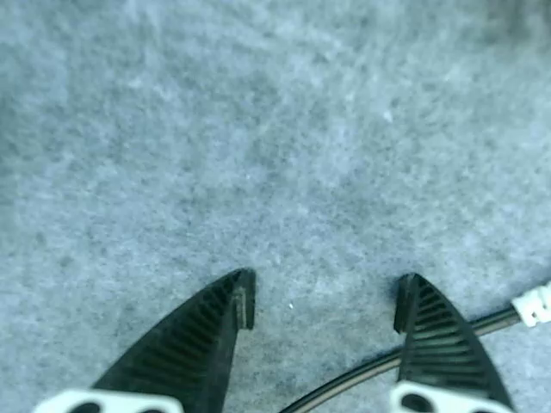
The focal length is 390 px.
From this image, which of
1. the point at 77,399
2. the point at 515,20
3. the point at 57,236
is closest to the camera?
the point at 77,399

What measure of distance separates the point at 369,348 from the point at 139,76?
0.113 m

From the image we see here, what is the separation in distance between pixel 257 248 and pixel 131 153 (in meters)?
0.048

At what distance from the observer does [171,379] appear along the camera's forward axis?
8.3 centimetres

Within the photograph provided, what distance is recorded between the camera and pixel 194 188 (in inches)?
4.65

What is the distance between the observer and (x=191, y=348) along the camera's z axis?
92 millimetres

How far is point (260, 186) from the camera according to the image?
0.118m

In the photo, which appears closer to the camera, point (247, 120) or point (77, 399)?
point (77, 399)

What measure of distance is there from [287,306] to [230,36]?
0.281 feet

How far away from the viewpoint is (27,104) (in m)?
0.108

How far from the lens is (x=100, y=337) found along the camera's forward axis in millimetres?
139

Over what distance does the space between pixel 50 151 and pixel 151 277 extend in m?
0.049

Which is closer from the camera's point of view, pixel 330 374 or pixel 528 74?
pixel 528 74

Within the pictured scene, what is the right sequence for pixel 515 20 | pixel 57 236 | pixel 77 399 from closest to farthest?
1. pixel 77 399
2. pixel 515 20
3. pixel 57 236

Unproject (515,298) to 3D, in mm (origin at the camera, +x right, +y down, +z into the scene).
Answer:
(74, 30, 127)

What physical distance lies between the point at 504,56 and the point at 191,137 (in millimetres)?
88

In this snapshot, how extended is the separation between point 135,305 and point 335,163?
8.3cm

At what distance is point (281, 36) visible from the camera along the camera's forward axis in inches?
4.00

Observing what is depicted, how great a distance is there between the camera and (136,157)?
0.373 feet

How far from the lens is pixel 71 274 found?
5.10 inches

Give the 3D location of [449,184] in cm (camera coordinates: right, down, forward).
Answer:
(4.8, -0.7, 11.6)

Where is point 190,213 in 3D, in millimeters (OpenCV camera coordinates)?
(-30, 2, 121)
